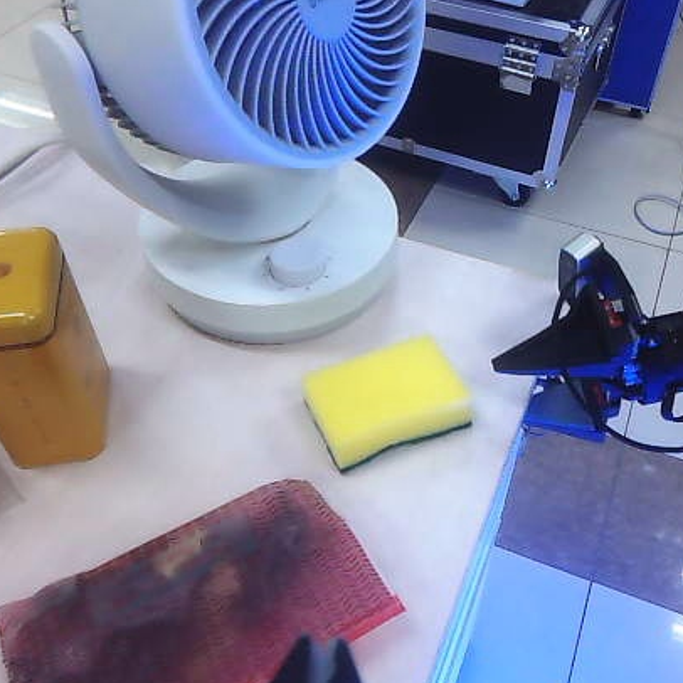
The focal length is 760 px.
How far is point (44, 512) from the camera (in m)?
0.488
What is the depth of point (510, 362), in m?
0.536
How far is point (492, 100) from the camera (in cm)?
175.4
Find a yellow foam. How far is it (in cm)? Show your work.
Position in the image: (394, 394)
Opposite edges: (316, 425), (455, 374)
Size in the image = sqrt((455 - 316)^2 + (425 - 374)^2) = 148 px
Real size: about 10.3 cm
Depth = focal length * real size / size in the image = 760 * 10.3 / 148 = 52.9 cm
